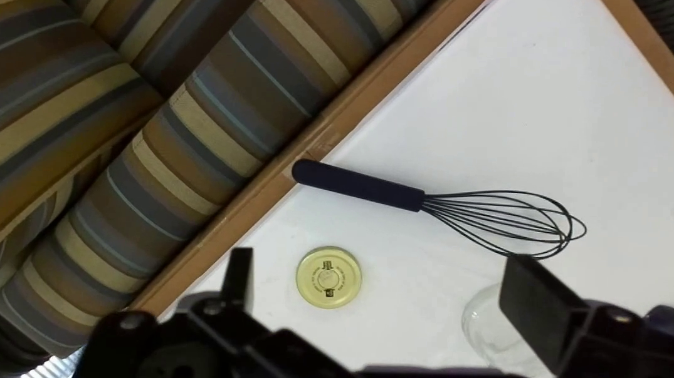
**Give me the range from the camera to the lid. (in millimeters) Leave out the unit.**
460

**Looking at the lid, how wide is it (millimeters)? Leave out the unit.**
65

